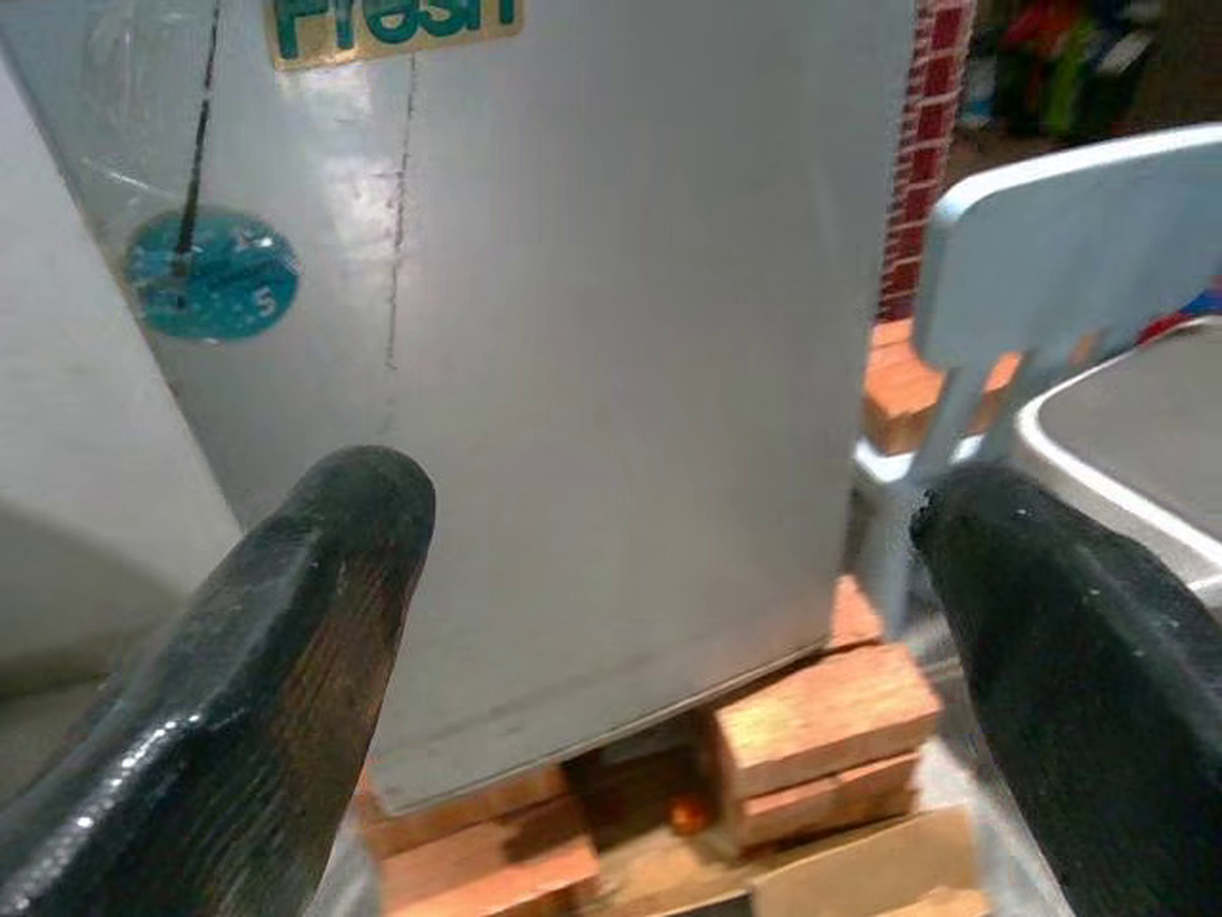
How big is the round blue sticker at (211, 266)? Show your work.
True span: about 6.4 cm
Opposite edges: (204, 338), (218, 211)
Span in the image = sqrt((218 - 204)^2 + (338 - 211)^2) = 128 px
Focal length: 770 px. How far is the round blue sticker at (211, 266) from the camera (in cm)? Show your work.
Depth = focal length * true span / span in the image = 770 * 6.4 / 128 = 38.5 cm
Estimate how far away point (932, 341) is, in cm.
65.2
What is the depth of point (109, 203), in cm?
34.1
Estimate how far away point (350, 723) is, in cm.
7.7
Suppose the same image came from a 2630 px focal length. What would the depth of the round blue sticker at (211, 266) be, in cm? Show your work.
Depth = focal length * true span / span in the image = 2630 * 6.4 / 128 = 131.5 cm
